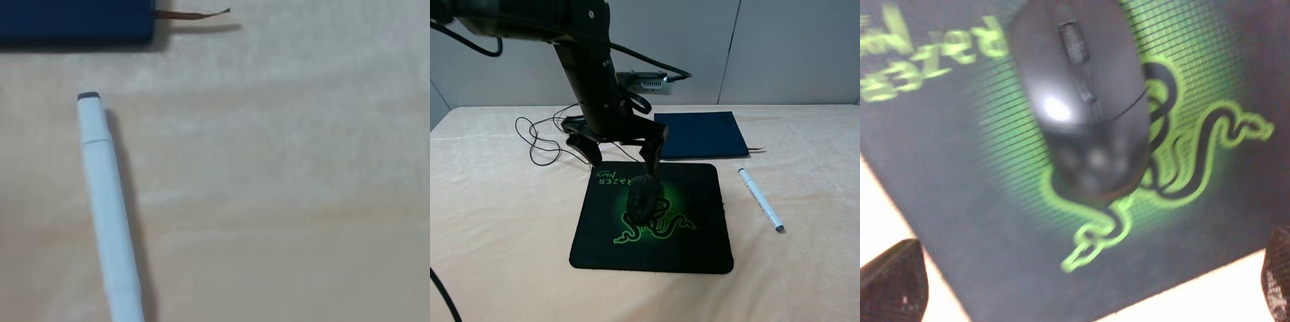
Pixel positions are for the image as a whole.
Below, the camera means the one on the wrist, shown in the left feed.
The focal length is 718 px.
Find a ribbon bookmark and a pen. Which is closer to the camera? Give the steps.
Ribbon bookmark: pixel (195, 16), depth ≈ 45.5 cm
Pen: pixel (112, 226), depth ≈ 34.9 cm
Depths: 34.9 < 45.5
Closer: pen
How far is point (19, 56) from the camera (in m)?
0.428
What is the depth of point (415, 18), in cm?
47.2
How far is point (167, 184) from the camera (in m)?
0.377
